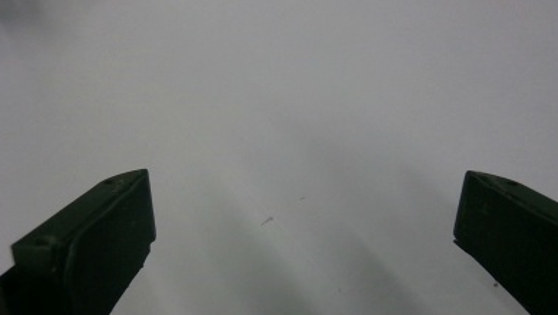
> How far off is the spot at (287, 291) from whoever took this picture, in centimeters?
12 cm
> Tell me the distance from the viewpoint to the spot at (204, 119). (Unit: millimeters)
177 mm
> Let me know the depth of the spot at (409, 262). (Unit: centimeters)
12 cm
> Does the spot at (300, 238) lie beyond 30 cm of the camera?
No
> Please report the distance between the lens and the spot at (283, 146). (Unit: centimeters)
16 cm
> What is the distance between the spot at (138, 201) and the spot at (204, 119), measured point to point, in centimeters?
10 cm
